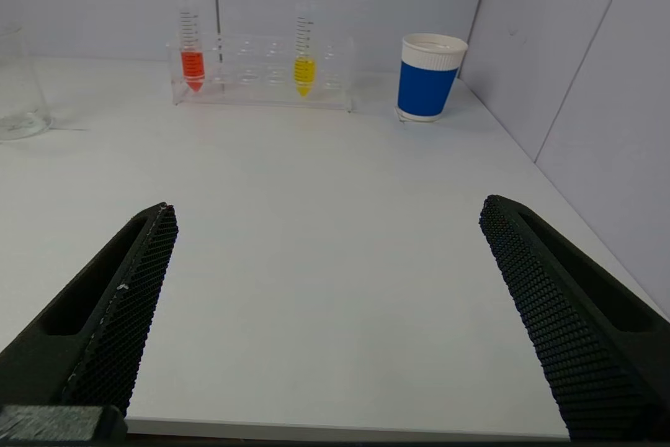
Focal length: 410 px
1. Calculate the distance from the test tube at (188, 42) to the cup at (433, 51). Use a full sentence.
In the real scene, the test tube at (188, 42) and the cup at (433, 51) are separated by 31.4 cm, point to point.
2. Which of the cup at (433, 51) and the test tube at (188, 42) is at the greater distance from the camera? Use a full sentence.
Of the cup at (433, 51) and the test tube at (188, 42), the one farther from the camera is the test tube.
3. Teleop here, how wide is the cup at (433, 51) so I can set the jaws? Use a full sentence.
Edge to edge, the cup at (433, 51) spans 6.3 cm.
